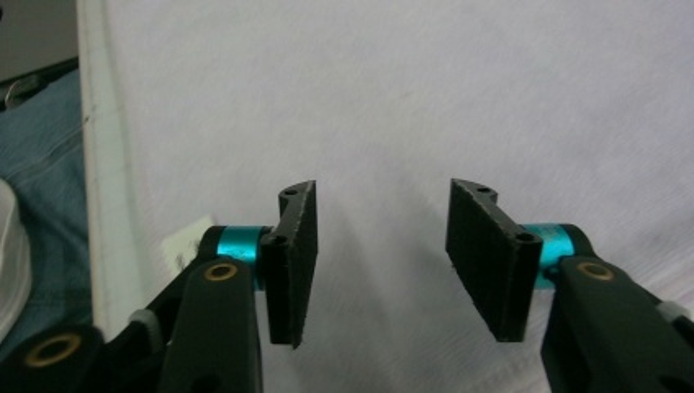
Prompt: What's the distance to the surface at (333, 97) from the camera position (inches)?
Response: about 6.2 in

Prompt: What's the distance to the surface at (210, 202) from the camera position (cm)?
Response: about 13.7 cm

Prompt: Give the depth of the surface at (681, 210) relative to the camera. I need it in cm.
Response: about 11.3 cm

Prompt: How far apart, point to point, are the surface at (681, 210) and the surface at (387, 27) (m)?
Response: about 0.141 m

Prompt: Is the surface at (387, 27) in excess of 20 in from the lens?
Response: no

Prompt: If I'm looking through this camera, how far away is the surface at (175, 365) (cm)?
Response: about 4.9 cm

